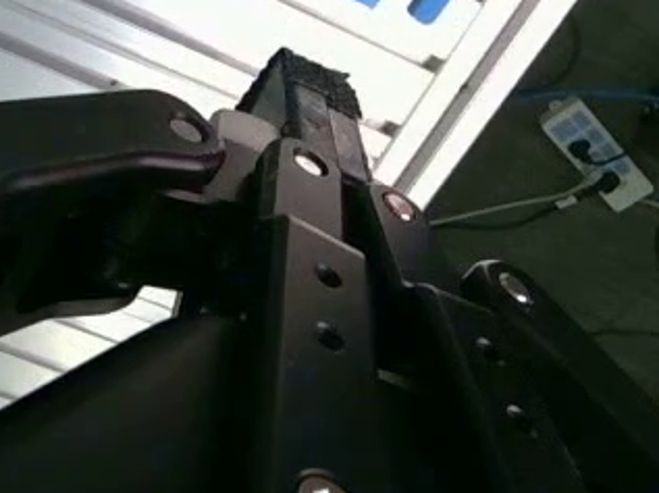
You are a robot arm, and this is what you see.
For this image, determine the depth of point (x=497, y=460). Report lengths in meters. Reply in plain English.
Measured from the camera, point (x=497, y=460) is 0.085m away.

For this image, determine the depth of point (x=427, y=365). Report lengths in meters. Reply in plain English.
Measured from the camera, point (x=427, y=365) is 0.101m away.

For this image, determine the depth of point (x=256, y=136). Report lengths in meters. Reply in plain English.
Measured from the camera, point (x=256, y=136) is 0.135m away.

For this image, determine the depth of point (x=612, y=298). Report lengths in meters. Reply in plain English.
Measured from the camera, point (x=612, y=298) is 1.607m away.

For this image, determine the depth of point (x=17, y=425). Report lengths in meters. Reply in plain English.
Measured from the camera, point (x=17, y=425) is 0.069m away.

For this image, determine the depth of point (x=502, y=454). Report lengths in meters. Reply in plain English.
Measured from the camera, point (x=502, y=454) is 0.085m away.

